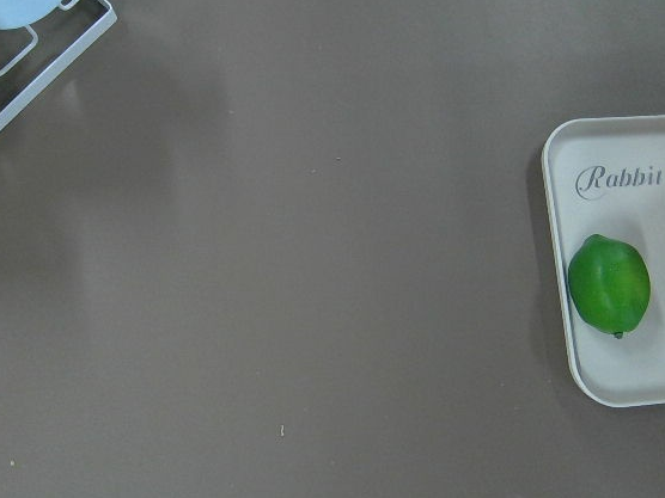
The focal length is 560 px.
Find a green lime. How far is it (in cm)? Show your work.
Location: (609, 283)
Endpoints: (589, 324), (628, 245)
Span in the image = √((628 - 589)² + (324 - 245)²) = 88 px
Physical span ≈ 6.1 cm
Distance from the camera = focal length × physical span / span in the image = 560 × 6.1 / 88 = 38.8 cm
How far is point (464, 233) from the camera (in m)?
0.427
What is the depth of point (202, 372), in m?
0.399
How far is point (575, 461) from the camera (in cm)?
40.8
